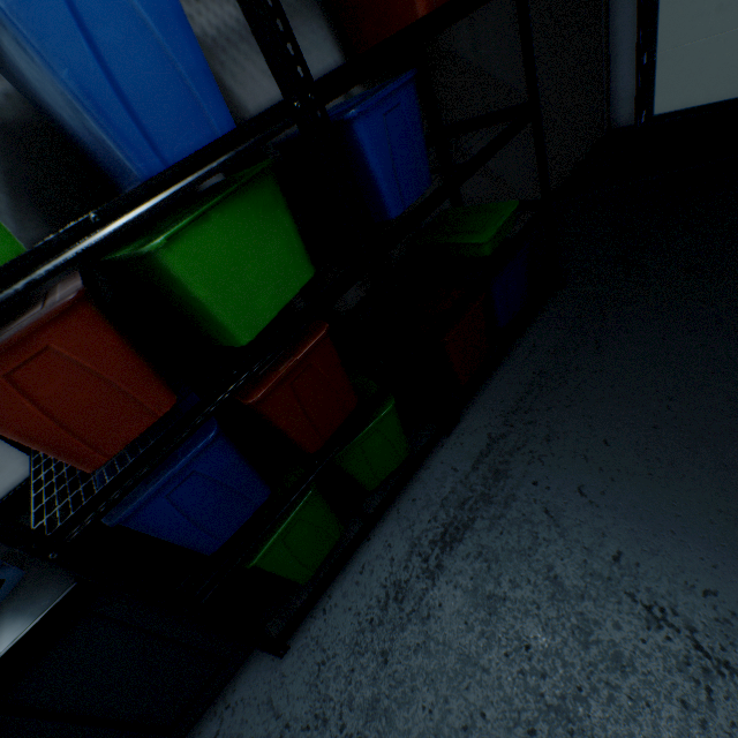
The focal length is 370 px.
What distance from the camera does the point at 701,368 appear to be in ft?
5.12

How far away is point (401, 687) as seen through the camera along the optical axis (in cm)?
122

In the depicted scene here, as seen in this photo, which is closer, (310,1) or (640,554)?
(640,554)

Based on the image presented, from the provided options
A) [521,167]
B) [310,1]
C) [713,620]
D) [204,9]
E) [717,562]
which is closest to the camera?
[713,620]

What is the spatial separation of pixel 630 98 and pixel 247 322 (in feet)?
13.9

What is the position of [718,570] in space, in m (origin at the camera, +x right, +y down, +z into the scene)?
(1.05, 0.60, 1.11)

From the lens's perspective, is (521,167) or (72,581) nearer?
(72,581)

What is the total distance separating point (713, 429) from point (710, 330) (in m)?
0.56

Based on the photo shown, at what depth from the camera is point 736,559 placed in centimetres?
111

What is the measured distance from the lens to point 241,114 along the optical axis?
4.74 ft

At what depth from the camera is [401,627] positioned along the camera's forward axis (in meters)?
1.34

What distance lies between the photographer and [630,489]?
135cm

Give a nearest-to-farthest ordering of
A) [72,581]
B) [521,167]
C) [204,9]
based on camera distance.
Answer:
[72,581] → [204,9] → [521,167]

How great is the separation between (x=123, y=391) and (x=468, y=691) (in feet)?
4.41

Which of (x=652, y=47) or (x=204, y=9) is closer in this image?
(x=204, y=9)

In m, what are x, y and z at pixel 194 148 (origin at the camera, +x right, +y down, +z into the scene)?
(-0.42, -0.53, 0.88)

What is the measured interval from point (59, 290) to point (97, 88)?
1.66 feet

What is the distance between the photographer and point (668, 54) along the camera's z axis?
9.85 feet

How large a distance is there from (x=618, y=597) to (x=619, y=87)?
13.8ft

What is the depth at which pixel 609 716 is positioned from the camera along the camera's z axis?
993mm

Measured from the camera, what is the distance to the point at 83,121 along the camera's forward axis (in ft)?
2.54

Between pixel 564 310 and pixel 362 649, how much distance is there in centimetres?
195

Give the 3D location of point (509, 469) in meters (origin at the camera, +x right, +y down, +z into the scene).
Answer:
(0.61, 0.44, 1.60)
